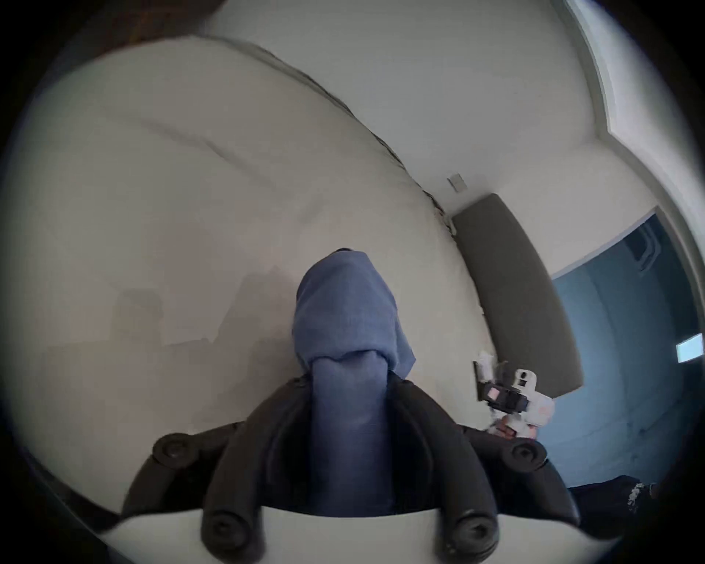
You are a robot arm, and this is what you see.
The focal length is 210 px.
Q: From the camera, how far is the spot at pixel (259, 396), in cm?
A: About 15.8 centimeters
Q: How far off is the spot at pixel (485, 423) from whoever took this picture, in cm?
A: About 55.4 centimeters
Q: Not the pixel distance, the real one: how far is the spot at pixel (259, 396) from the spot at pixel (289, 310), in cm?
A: About 9.7 centimeters
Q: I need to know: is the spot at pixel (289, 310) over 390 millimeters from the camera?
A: No
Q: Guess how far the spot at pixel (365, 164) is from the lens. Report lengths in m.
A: About 0.636 meters
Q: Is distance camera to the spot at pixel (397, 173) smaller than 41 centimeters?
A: No
